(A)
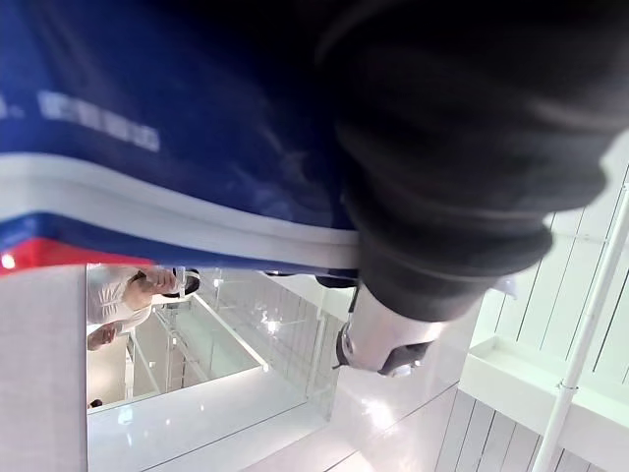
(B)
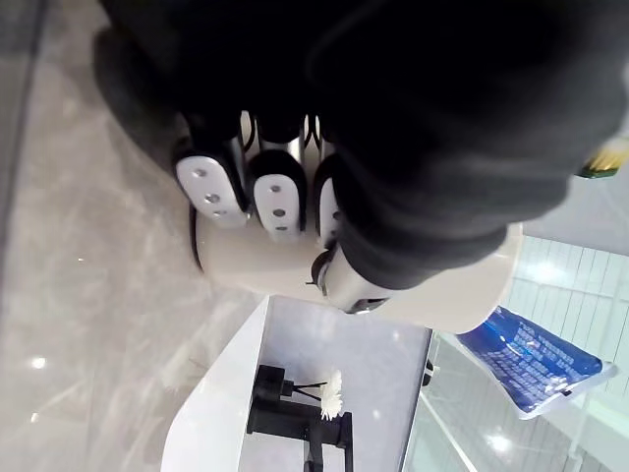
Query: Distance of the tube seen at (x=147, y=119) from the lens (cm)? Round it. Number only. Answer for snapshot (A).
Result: 5
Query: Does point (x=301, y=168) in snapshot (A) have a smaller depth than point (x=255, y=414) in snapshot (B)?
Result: yes
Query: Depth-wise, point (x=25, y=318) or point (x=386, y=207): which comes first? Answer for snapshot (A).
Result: point (x=386, y=207)
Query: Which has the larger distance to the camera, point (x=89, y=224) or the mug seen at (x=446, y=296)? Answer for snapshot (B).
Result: mug seen at (x=446, y=296)
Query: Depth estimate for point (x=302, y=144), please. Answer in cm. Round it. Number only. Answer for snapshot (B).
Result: 9
